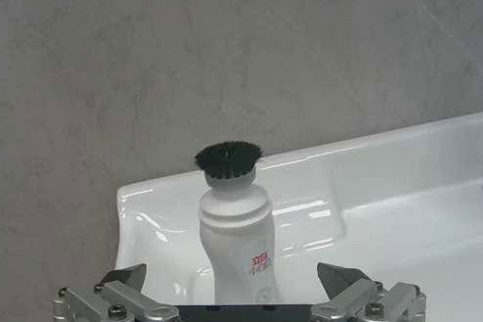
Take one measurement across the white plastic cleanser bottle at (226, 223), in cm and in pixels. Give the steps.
True size ≈ 3.8 cm
Edge pixels: (200, 225), (273, 220)
Size in pixels = sqrt((273 - 200)^2 + (225 - 220)^2) = 73 px
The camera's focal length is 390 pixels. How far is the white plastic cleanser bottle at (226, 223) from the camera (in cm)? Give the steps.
Distance from the camera = focal length * true size / size in pixels = 390 * 3.8 / 73 = 20.3 cm
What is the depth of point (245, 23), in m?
0.354
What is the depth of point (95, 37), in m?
0.339
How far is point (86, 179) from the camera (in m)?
0.385
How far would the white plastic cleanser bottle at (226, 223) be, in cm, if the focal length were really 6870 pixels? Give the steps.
Distance from the camera = focal length * true size / size in pixels = 6870 * 3.8 / 73 = 357.6 cm
